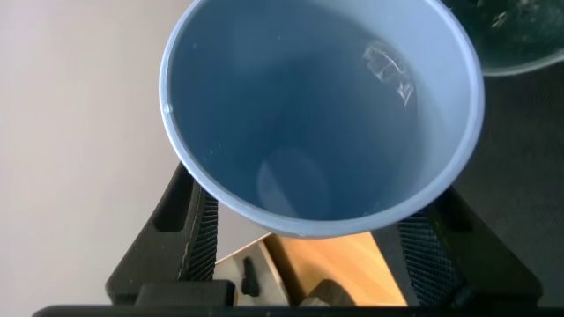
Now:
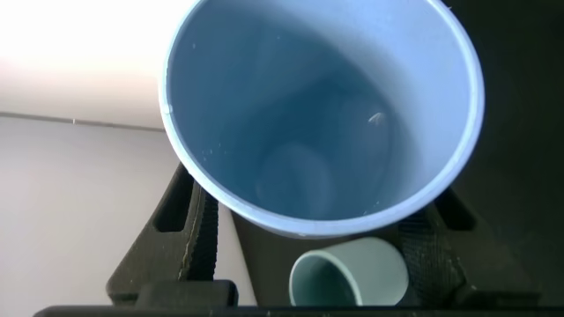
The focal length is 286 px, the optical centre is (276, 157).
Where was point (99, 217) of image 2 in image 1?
[84, 39]
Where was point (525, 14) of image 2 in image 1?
out of view
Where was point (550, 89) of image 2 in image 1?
out of view
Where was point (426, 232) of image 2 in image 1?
on the gripper
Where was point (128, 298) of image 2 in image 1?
on the gripper
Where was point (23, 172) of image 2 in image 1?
out of view
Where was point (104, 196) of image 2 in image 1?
[83, 12]
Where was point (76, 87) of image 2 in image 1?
out of view
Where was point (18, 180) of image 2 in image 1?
out of view
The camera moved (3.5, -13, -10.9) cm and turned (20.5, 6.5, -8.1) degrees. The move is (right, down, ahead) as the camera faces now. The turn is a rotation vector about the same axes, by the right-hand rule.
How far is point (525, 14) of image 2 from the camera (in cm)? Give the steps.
In image 1: out of view, so can't triangulate
Depth: about 22.1 cm
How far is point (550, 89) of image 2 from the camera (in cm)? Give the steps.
In image 1: out of view, so can't triangulate
Depth: about 20.8 cm
